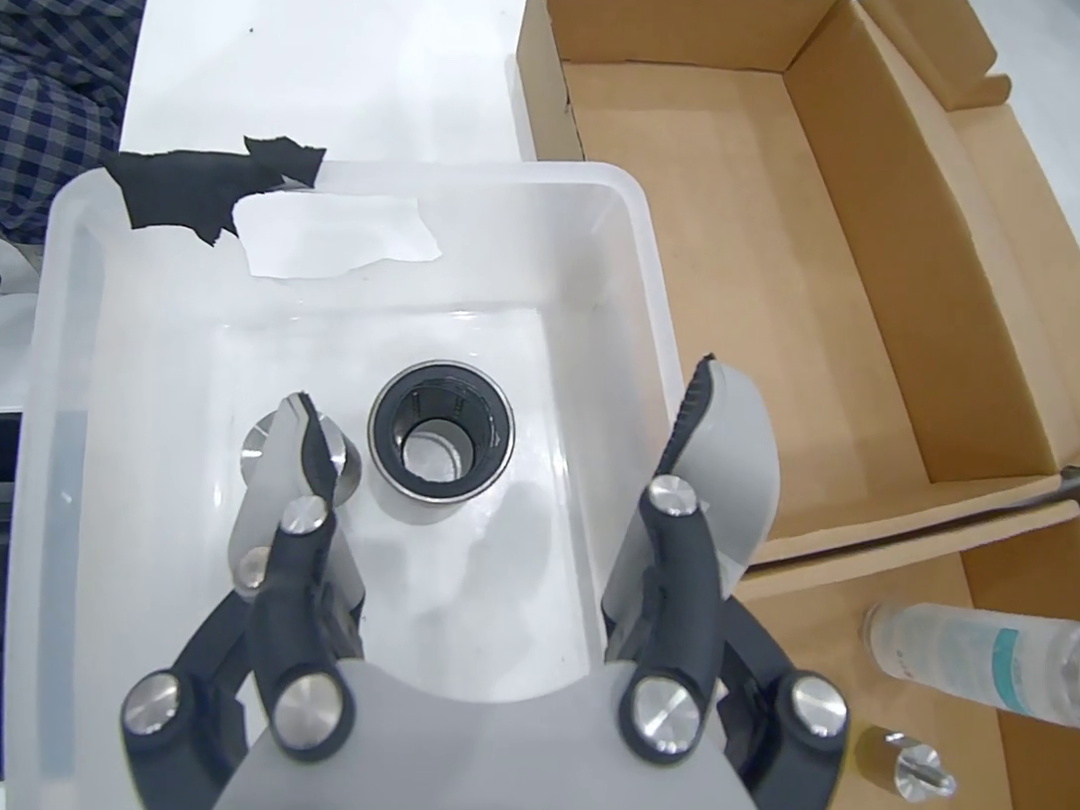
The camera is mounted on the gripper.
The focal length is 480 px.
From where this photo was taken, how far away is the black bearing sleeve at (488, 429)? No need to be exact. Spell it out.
seven inches
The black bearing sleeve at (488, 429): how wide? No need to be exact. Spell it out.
two inches
